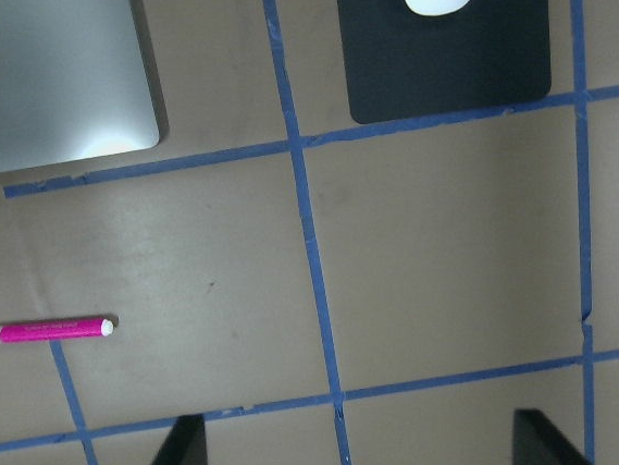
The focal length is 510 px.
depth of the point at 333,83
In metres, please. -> 0.412 m or so.
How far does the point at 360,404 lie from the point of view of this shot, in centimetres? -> Around 48.1 cm.
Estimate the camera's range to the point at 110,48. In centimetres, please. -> Looks like 40.1 cm.
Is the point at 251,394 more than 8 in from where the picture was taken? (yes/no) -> yes
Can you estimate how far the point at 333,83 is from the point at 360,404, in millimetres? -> Looks like 295 mm.
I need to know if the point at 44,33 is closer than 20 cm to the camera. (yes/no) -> no
